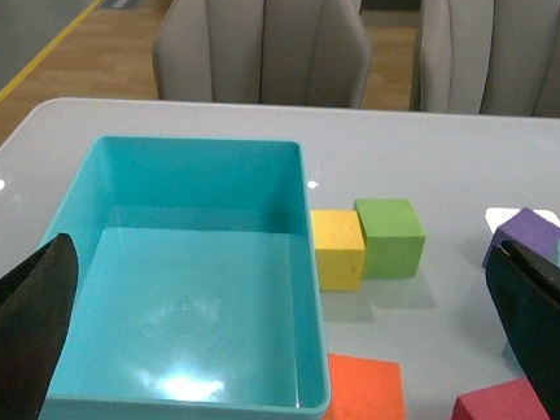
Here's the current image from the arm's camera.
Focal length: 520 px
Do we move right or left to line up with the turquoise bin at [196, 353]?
left
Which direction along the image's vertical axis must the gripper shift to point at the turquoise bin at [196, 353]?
down
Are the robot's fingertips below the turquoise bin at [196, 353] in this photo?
no
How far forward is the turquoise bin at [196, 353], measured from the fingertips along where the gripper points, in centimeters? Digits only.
24.3
